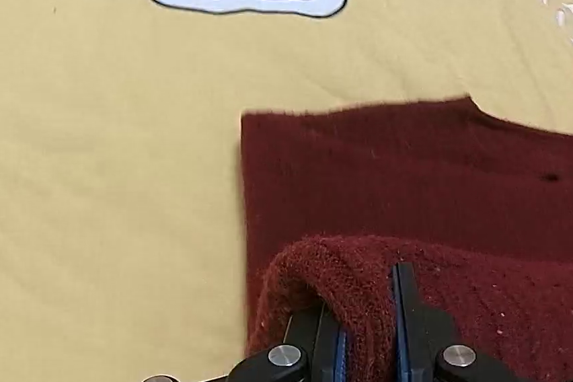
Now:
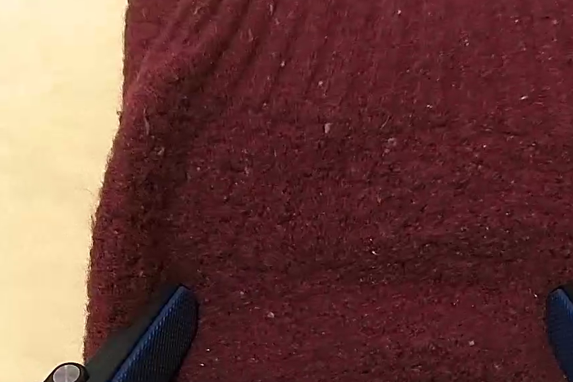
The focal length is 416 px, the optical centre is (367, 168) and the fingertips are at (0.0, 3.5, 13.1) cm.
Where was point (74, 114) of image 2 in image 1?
[175, 176]
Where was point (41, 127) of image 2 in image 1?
[142, 175]
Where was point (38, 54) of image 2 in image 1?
[127, 104]
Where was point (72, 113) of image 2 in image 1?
[175, 176]
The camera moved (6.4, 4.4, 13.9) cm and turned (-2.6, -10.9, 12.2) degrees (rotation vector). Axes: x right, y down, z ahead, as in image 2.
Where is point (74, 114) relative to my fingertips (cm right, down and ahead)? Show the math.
Same point in image 1: (175, 176)
Lens distortion: too large to triangulate
Estimated depth ≈ 17.2 cm
Right of the camera ≈ -14.9 cm
Down from the camera ≈ -2.8 cm
From the fingertips = (right, down, depth) - fingertips = (-14.9, -2.8, 17.2) - (0.0, 3.5, 13.1) = (-14.9, -6.3, 4.1) cm
Between the fingers? no
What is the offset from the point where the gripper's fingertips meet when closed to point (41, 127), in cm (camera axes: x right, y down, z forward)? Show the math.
Same point in image 1: (142, 175)
Lens distortion: too large to triangulate
Estimated depth ≈ 17.2 cm
Right of the camera ≈ -17.5 cm
Down from the camera ≈ -2.2 cm
From the fingertips = (right, down, depth) - fingertips = (-17.5, -2.2, 17.2) - (0.0, 3.5, 13.1) = (-17.5, -5.7, 4.1) cm
Between the fingers? no
